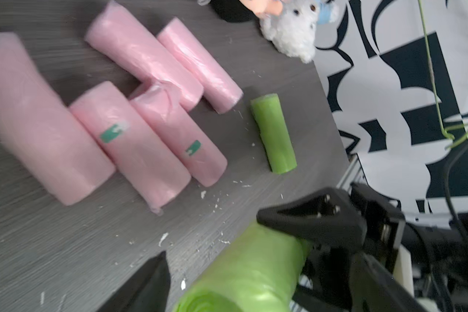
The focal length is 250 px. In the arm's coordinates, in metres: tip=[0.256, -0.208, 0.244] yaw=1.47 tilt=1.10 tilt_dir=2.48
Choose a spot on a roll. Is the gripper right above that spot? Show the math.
Roll: at (239, 295)
Spot straight below the gripper: (87, 252)
Offset right in the image ~ 0.015 m
Offset up in the image ~ -0.013 m
Image right, in the arm's axes = (cos(yaw), sin(yaw)) = (cos(1.47), sin(1.47)) = (0.101, 0.995)
Image up, in the arm's axes = (-sin(yaw), cos(yaw)) = (-0.995, 0.101)
Move = offset right * image right + offset up * image up = 0.015 * (0.101, 0.995) + (-0.013) * (-0.995, 0.101) = (0.014, 0.014) m
Target = tip + move = (0.256, -0.208) + (0.014, 0.014) = (0.270, -0.194) m
Distance to move = sqrt(0.014**2 + 0.014**2) = 0.01980 m
Lined up (within 0.02 m)? 0.01980 < 0.02, so yes
